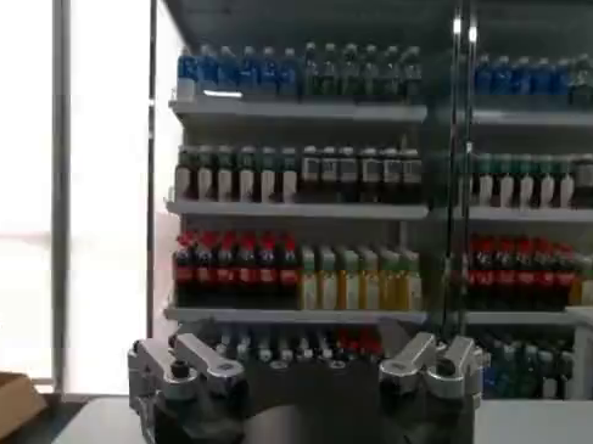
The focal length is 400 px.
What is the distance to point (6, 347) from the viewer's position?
6.331 feet

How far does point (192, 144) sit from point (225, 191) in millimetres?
442

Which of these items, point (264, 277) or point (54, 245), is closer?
point (264, 277)

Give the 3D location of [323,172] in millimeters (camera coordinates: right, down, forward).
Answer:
(90, -172, 1399)

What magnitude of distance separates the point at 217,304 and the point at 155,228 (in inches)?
12.93

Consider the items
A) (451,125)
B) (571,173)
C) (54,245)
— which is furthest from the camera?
(54,245)

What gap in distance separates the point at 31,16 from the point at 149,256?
1539mm

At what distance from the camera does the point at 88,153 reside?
1.937 meters

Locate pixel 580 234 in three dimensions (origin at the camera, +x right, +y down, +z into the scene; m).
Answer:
(1.243, 0.054, 1.814)

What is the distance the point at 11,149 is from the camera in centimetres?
189.7

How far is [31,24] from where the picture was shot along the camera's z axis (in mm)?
1886

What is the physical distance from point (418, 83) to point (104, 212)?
1.537 metres

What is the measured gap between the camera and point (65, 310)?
75.08 inches

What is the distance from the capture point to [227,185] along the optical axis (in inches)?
53.51

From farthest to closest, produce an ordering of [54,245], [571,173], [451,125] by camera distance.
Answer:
[54,245], [571,173], [451,125]

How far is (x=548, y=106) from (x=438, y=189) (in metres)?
0.570

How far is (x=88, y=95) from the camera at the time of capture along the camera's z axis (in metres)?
1.929

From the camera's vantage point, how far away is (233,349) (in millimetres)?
1363

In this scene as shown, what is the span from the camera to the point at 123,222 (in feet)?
6.406

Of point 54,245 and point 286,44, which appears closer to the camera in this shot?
point 286,44

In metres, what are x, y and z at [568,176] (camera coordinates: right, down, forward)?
(0.964, -0.160, 1.470)

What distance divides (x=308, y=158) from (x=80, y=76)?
4.344 ft

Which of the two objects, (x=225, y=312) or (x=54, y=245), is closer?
(x=225, y=312)
